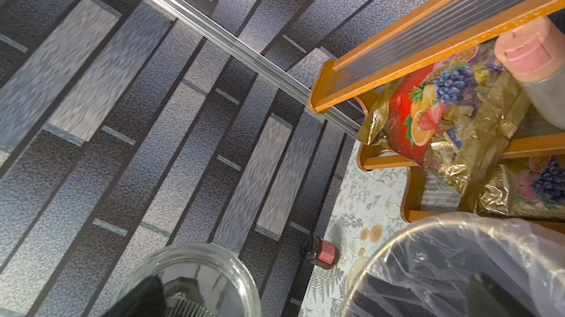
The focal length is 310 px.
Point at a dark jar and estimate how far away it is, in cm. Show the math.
Pixel: (318, 250)
Edge pixels: (302, 245), (338, 260)
Size in the image = sqrt((338 - 302)^2 + (260 - 245)^2) = 39 px
Real size: about 9.4 cm
Distance = focal length * real size / size in the image = 310 * 9.4 / 39 = 74.7 cm
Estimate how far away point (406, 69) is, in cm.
36.2
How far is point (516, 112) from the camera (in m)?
0.354
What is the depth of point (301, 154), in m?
0.933
